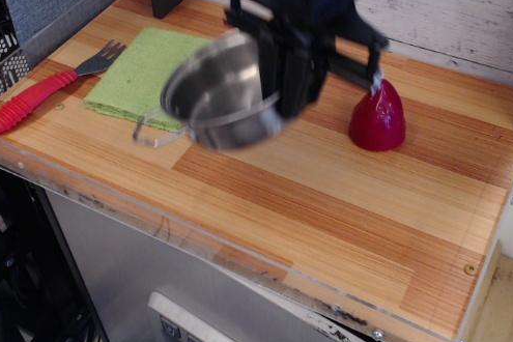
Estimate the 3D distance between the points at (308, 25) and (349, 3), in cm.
3.3
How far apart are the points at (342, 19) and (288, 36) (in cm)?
3.3
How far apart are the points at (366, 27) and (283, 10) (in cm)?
4.4
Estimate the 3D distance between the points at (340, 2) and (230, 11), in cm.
6.4
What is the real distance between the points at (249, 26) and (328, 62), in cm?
5.3
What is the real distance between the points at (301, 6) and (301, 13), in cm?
0.4
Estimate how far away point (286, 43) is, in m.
0.348
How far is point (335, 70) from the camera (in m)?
0.337
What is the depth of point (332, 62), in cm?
33.5
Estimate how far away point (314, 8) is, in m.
0.320
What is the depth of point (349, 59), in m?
0.332
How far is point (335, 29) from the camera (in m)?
0.319
